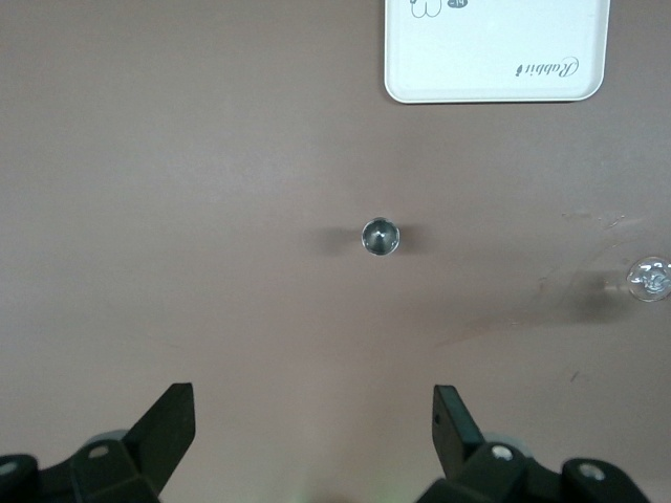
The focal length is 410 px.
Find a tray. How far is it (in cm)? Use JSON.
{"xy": [495, 50], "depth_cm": 58.0}
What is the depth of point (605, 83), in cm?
57.7
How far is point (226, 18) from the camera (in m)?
0.600
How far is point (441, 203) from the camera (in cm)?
61.7
